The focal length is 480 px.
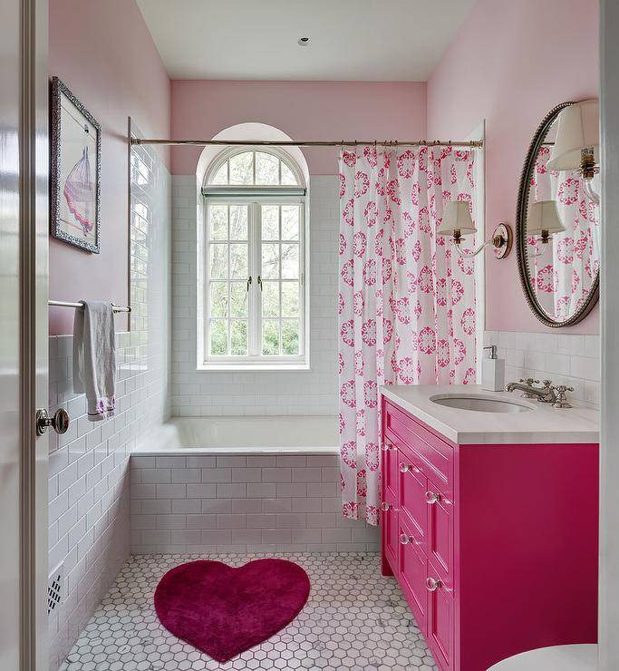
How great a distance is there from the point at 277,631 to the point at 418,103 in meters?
3.35

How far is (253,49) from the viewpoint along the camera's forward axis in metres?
3.01

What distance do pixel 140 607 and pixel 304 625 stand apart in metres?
0.71

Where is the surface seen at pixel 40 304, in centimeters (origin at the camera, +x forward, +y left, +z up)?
(106, 59, 7)

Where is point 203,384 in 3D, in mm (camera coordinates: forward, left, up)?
(3510, 769, -358)

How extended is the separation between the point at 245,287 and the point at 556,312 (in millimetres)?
2469

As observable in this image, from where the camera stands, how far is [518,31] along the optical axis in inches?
81.4

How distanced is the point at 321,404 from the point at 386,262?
147 cm

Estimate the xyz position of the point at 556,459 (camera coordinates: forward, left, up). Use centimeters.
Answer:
(131, -67, -34)

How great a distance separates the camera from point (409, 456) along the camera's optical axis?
5.97 feet

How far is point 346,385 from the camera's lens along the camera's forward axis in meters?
2.45

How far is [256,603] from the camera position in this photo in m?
2.05

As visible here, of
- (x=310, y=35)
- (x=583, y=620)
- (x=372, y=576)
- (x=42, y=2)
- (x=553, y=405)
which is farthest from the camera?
(x=310, y=35)

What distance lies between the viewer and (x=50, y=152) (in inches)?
64.5

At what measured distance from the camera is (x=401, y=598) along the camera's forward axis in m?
2.11

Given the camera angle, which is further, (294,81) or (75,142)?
(294,81)

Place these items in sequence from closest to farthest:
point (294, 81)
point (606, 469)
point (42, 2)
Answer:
1. point (606, 469)
2. point (42, 2)
3. point (294, 81)

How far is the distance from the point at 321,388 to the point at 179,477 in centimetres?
135

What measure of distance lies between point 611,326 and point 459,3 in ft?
9.03

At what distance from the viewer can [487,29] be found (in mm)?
2404

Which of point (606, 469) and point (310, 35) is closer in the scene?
point (606, 469)

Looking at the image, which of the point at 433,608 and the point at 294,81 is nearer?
the point at 433,608

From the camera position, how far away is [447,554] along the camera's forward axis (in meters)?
1.40
